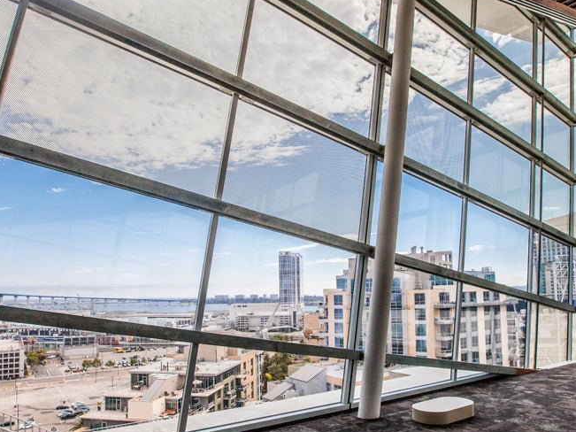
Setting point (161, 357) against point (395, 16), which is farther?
point (395, 16)

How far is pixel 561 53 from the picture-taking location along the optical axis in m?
12.1

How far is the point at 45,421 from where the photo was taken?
4.02 metres

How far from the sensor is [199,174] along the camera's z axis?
16.7 feet

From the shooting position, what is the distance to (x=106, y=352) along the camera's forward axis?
171 inches

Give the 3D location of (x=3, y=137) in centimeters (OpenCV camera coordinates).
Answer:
(-250, -69, 383)

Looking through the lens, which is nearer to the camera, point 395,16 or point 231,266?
point 231,266

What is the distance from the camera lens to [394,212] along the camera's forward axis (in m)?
6.01

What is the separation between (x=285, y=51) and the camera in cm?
599

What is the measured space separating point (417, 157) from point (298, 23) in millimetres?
3123

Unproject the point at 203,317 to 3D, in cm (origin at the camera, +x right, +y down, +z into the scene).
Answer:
(-95, 113, 497)

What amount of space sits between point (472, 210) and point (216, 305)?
236 inches

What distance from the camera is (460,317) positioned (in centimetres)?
844

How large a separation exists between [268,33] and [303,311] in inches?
148

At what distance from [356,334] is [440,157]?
378 centimetres

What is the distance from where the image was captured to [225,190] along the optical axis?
529 centimetres

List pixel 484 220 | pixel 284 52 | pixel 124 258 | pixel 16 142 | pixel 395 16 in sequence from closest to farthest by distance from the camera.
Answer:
pixel 16 142, pixel 124 258, pixel 284 52, pixel 395 16, pixel 484 220

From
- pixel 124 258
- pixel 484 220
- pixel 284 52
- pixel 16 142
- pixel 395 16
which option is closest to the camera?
pixel 16 142

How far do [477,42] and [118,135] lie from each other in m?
7.80

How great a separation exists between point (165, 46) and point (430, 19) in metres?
5.74

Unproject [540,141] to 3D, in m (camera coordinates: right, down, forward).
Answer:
(6.18, -1.84, 10.85)

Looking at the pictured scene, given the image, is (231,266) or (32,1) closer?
(32,1)

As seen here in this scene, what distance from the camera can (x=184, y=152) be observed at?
500 cm
